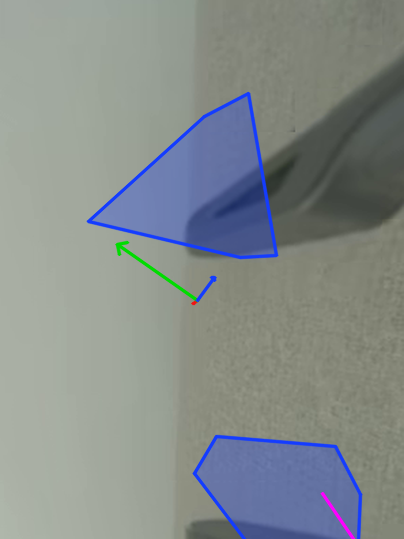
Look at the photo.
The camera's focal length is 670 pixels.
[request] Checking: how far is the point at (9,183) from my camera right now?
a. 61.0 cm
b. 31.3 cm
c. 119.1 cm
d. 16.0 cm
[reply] a.
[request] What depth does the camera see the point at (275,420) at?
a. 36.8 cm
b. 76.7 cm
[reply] a.
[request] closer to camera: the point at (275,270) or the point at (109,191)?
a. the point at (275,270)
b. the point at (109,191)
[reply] a.
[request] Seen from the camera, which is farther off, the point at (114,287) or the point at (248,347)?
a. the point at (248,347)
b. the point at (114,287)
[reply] b.
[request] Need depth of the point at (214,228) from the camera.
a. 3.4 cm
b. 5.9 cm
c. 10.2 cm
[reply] c.
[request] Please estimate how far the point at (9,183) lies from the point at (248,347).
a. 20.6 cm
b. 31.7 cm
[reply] b.
